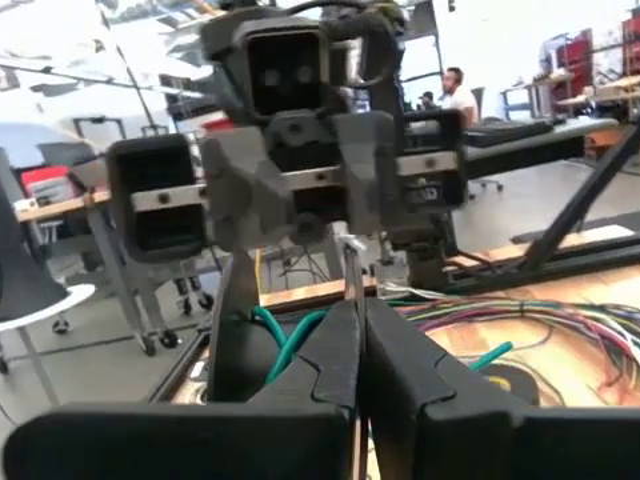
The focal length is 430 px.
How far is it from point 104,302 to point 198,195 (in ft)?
13.792

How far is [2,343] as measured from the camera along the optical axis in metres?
3.051

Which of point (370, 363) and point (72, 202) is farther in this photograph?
point (72, 202)

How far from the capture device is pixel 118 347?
2.824 m

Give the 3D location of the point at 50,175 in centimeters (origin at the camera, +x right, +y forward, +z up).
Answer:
(-167.4, 266.9, 40.0)

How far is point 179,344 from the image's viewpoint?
103.70 inches

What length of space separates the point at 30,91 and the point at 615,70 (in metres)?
6.237

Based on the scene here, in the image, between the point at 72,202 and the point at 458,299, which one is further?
the point at 72,202

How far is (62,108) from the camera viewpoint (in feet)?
15.730

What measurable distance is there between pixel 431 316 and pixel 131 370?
91.12 inches

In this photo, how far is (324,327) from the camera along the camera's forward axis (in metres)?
0.086

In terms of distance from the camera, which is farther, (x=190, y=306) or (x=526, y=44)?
(x=526, y=44)

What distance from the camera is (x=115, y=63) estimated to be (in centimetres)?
495.4

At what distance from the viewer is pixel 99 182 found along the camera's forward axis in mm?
2614

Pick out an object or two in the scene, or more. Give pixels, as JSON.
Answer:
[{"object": "thin pale strand", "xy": [355, 243]}]

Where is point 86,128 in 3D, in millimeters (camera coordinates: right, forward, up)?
(-2423, 4464, 1151)

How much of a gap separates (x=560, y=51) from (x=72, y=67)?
17.379 ft

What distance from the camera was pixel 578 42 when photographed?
4.473 meters
